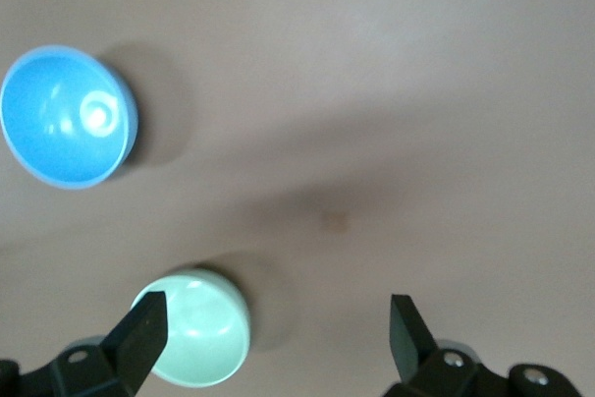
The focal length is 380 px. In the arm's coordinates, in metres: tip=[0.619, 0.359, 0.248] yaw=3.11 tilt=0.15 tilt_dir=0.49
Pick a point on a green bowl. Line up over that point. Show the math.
Green bowl: at (204, 352)
Where the gripper would land: (323, 174)
Offset right in the image ≈ -0.136 m
Offset up in the image ≈ -0.203 m
Image right, in the arm's axes = (cos(yaw), sin(yaw)) = (cos(3.11), sin(3.11)) = (-1.000, 0.032)
Image up, in the arm's axes = (-sin(yaw), cos(yaw)) = (-0.032, -1.000)
Move = offset right × image right + offset up × image up = -0.136 × (-1.000, 0.032) + (-0.203) × (-0.032, -1.000) = (0.142, 0.199) m
Target = tip + move = (0.619, 0.359) + (0.142, 0.199) = (0.761, 0.558) m
Length of the move = √(0.142² + 0.199²) = 0.244 m
Lined up before moving (within 0.02 m)? 0.244 ≥ 0.02, so no
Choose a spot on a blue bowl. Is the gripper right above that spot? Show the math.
Blue bowl: at (67, 109)
Where the gripper would land: (323, 174)
Offset right in the image ≈ -0.269 m
Offset up in the image ≈ 0.074 m
Image right, in the arm's axes = (cos(yaw), sin(yaw)) = (cos(3.11), sin(3.11)) = (-1.000, 0.032)
Image up, in the arm's axes = (-sin(yaw), cos(yaw)) = (-0.032, -1.000)
Move = offset right × image right + offset up × image up = -0.269 × (-1.000, 0.032) + 0.074 × (-0.032, -1.000) = (0.267, -0.083) m
Target = tip + move = (0.619, 0.359) + (0.267, -0.083) = (0.886, 0.276) m
Length of the move = √(0.267² + (-0.083)²) = 0.280 m
Lined up (within 0.02 m)? 0.280 ≥ 0.02, so no
